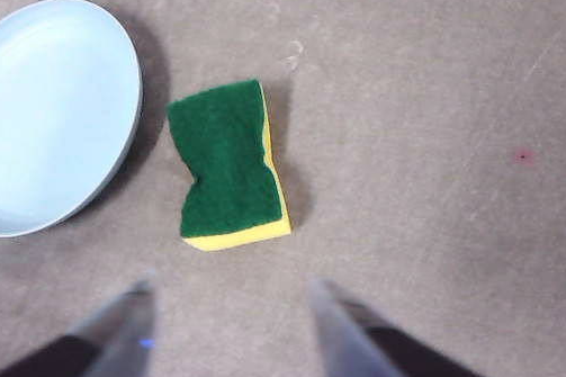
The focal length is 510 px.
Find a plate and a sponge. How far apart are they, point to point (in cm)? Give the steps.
Plate: pixel (36, 115), depth: about 42.5 cm
Sponge: pixel (233, 207), depth: about 31.0 cm
Difference across the image: about 18.0 cm
Depth difference = 42.5 - 31.0 = 11.5 cm
Straight-line distance = sqrt(difference across the image^2 + depth difference^2) = sqrt(18.0^2 + 11.5^2) = 21.4 cm
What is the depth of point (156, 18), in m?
0.417
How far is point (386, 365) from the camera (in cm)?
8.7
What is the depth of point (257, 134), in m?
0.325
